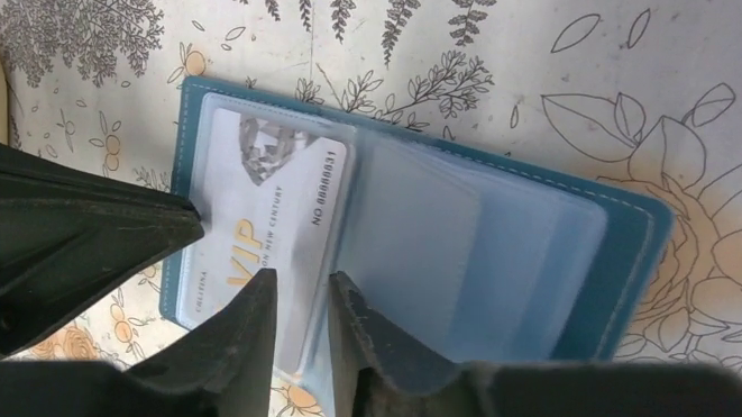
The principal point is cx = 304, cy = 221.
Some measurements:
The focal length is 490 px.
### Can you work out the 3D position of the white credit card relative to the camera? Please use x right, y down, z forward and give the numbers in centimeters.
(-1.3, -1.1, 16.7)

